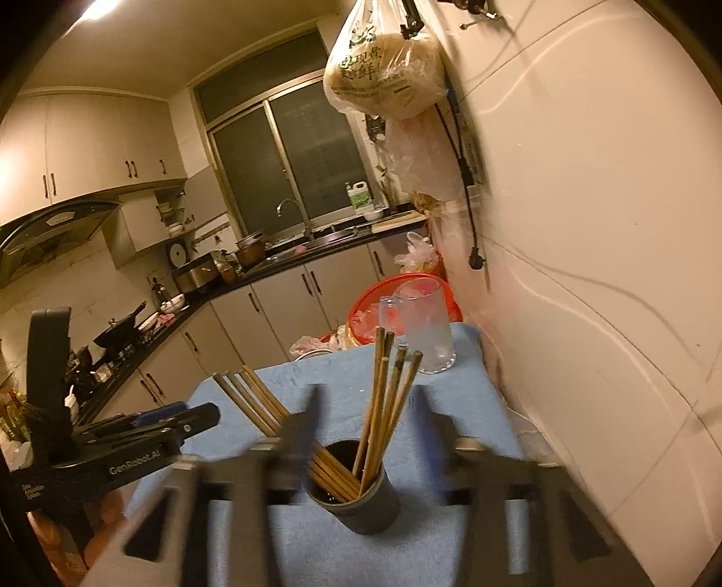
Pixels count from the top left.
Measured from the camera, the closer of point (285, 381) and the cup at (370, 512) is the cup at (370, 512).
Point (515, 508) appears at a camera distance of 21.4 centimetres.
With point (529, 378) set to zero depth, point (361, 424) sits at -7.0 centimetres.
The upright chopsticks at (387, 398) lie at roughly 20.0 centimetres from the camera.
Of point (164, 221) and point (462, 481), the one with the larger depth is point (164, 221).
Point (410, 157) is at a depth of 54.4 centimetres.
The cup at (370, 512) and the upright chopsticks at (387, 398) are 13.3 centimetres apart.
